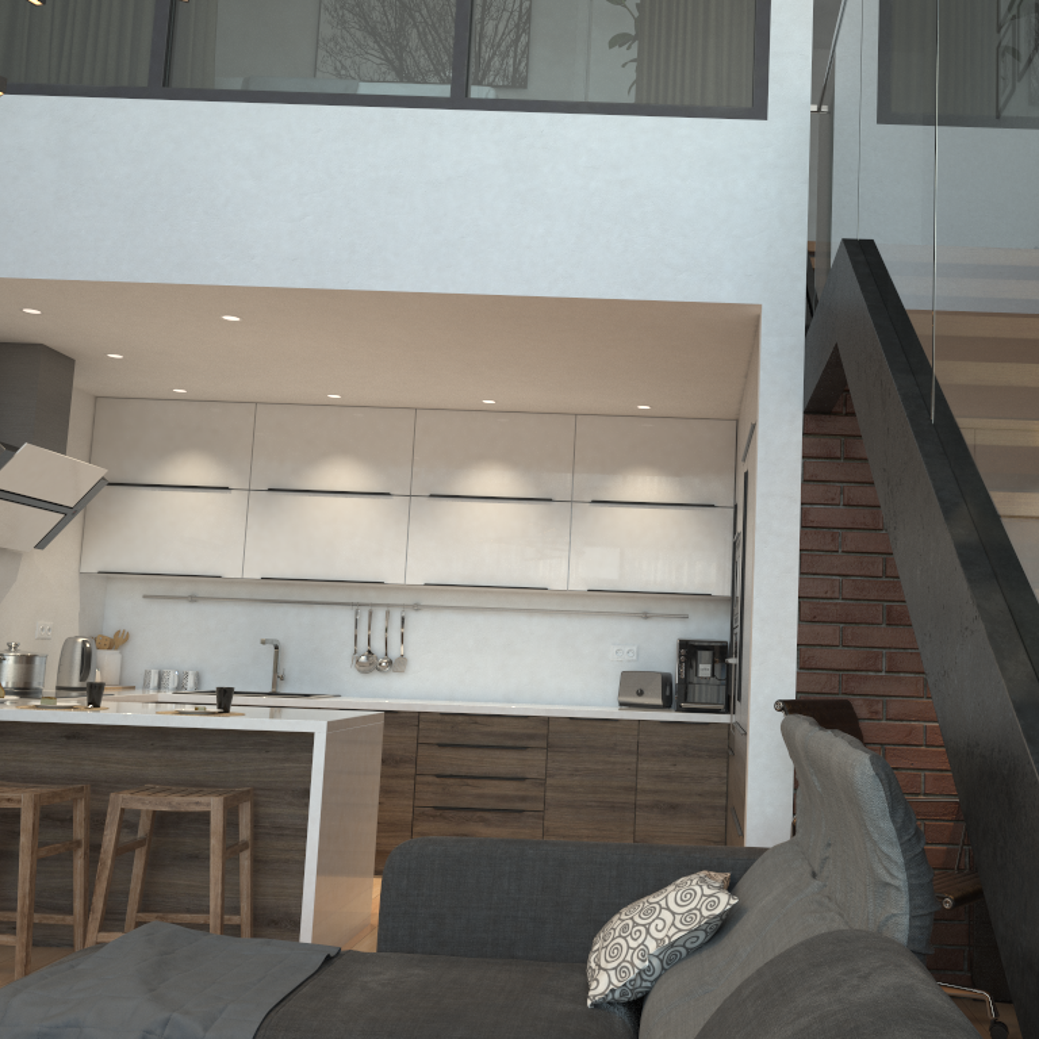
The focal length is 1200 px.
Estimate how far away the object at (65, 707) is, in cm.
438.7
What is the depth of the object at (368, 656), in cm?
656.9
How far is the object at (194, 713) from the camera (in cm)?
435.3
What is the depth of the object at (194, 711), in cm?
431.2
